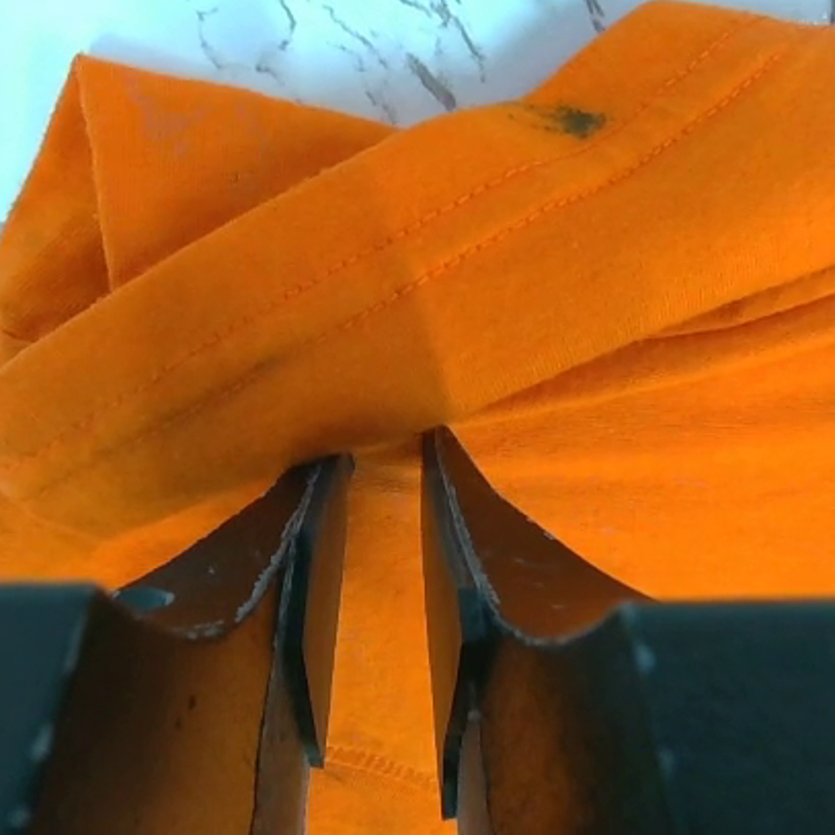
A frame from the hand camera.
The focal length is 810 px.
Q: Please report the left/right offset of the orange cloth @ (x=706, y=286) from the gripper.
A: The left/right displacement of the orange cloth @ (x=706, y=286) relative to the tool tip is 2 inches to the right.
